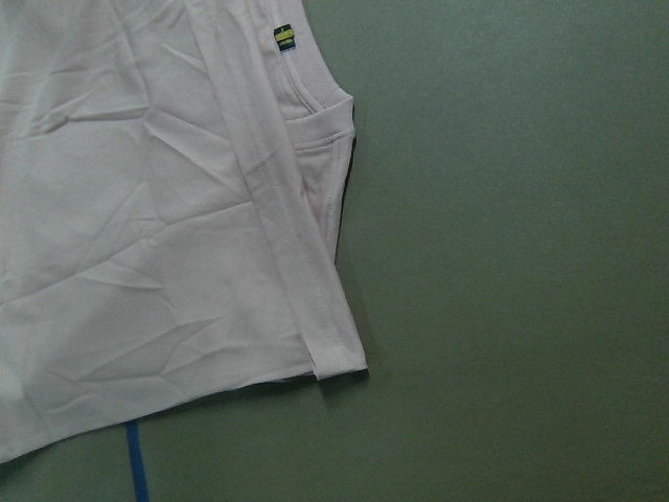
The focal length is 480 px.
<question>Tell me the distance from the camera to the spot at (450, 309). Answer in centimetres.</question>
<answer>26.2</answer>
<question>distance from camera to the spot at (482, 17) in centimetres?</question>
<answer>27.4</answer>
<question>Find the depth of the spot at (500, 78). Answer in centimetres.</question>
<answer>26.7</answer>
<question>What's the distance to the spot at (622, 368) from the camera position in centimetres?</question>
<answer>23.5</answer>
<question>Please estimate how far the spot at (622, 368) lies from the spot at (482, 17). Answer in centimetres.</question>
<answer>20.2</answer>
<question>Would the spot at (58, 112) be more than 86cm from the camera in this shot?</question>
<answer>nope</answer>
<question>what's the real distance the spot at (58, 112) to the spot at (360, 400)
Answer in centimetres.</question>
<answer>30.2</answer>
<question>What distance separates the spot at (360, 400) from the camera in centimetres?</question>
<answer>27.1</answer>
